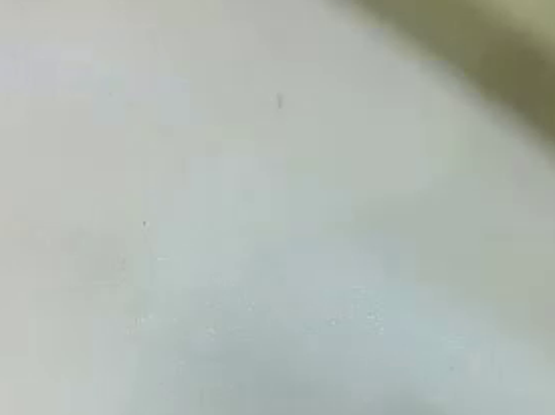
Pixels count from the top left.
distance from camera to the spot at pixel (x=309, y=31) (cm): 26.6
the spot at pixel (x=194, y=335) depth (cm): 24.1
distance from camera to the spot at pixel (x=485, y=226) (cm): 25.1
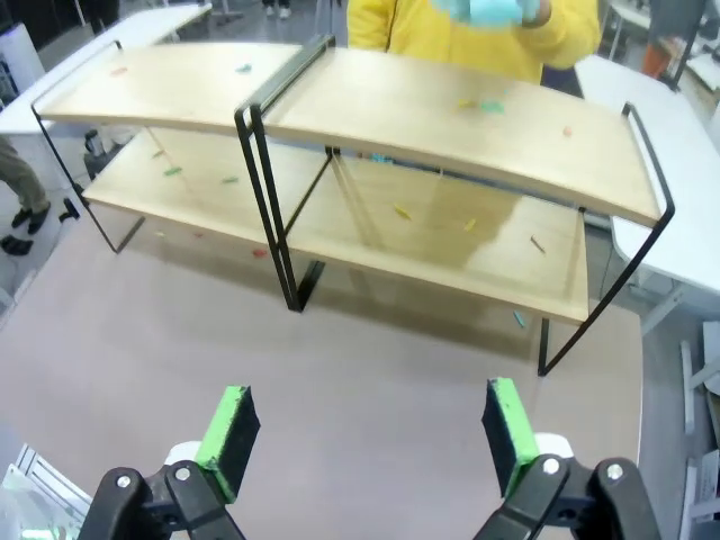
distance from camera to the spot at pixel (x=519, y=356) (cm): 59.3
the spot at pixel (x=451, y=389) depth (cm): 56.6
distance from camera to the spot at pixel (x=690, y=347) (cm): 151.9
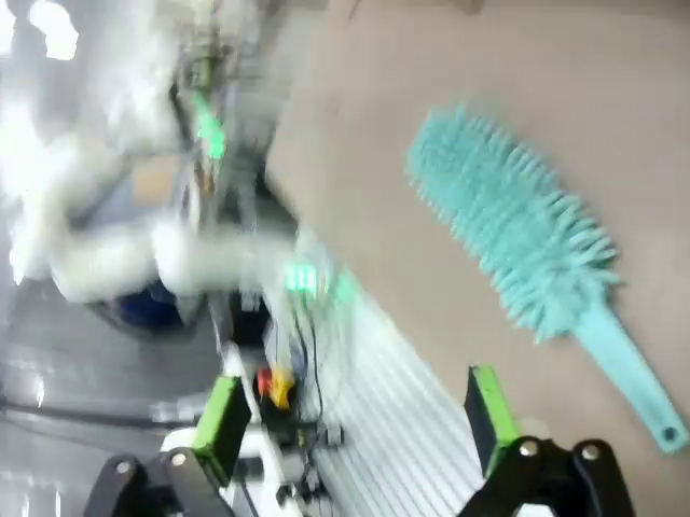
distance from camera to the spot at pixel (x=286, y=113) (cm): 99.1
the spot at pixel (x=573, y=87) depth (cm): 31.8
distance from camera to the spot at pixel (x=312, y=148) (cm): 81.3
